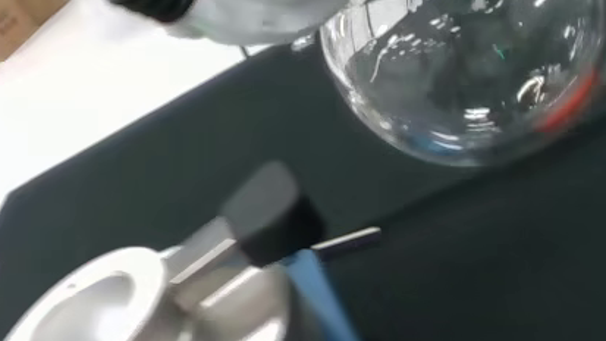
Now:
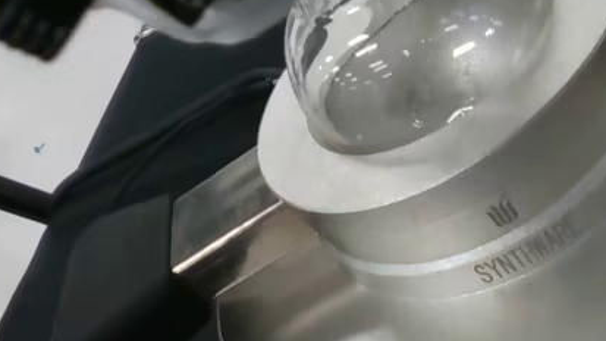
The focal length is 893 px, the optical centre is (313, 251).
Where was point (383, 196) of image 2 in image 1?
out of view
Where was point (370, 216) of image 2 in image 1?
out of view
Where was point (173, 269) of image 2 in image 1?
out of view
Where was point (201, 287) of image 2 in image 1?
out of view
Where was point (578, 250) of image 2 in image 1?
out of view
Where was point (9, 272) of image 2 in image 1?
out of view
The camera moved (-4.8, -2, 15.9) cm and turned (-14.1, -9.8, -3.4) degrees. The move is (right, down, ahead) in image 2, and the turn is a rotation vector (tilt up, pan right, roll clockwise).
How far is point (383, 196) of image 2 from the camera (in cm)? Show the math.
Match in image 1: out of view, so can't triangulate
Estimated depth ≈ 15.0 cm
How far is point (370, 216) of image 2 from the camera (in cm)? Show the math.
Match in image 1: out of view, so can't triangulate
Estimated depth ≈ 15.2 cm
